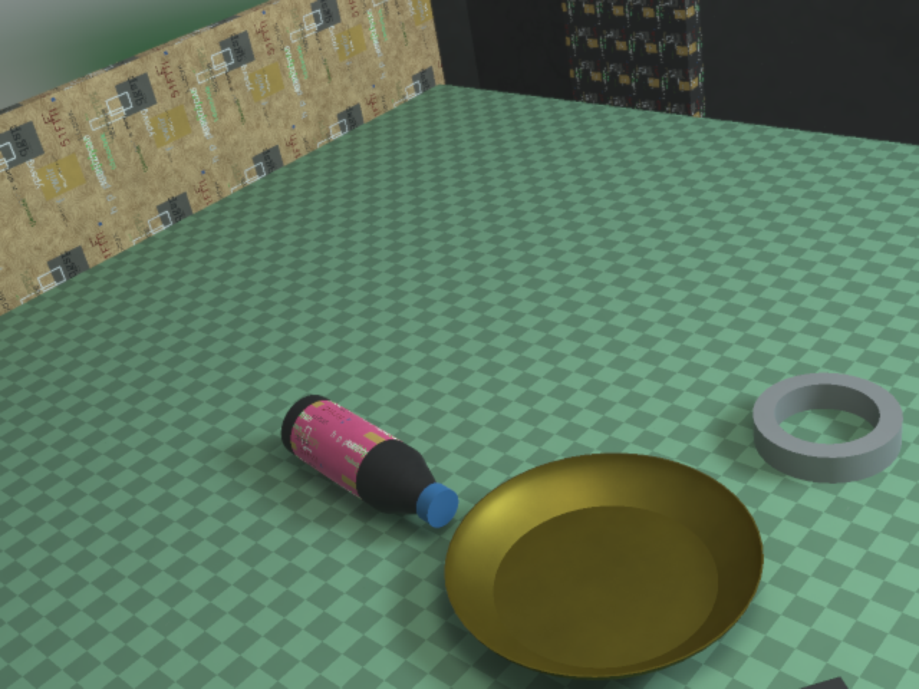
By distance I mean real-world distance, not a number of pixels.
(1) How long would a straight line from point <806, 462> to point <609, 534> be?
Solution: About 153 millimetres.
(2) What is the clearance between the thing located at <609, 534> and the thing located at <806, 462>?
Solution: About 63 millimetres.
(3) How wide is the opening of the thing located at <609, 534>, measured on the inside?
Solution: About 210 millimetres.
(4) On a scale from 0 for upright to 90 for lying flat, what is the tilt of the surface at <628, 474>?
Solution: About 47°.
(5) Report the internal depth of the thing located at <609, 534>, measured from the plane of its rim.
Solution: About 26 millimetres.
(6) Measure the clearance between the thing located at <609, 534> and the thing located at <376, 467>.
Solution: About 17 millimetres.
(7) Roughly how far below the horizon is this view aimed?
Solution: About 31°.
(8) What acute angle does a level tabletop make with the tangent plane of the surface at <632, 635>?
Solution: About 0°.
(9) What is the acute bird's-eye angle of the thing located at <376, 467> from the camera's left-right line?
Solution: About 48°.
